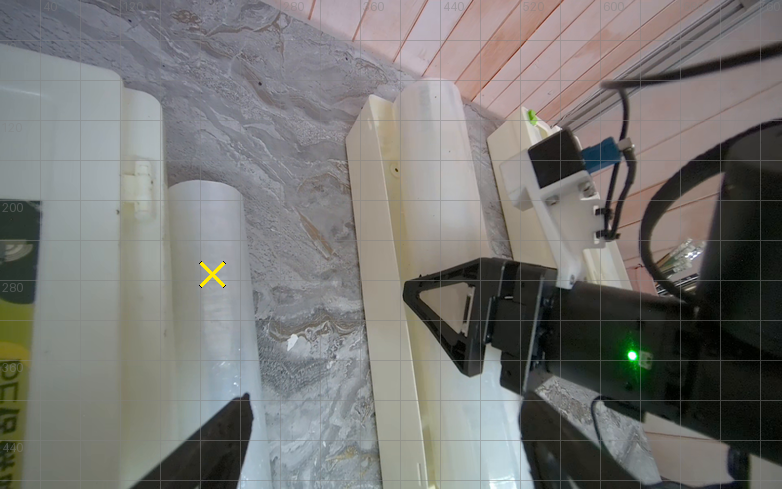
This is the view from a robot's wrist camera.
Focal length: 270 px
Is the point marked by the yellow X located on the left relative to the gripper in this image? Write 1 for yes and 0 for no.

1

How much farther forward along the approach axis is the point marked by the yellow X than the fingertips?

3.4 in

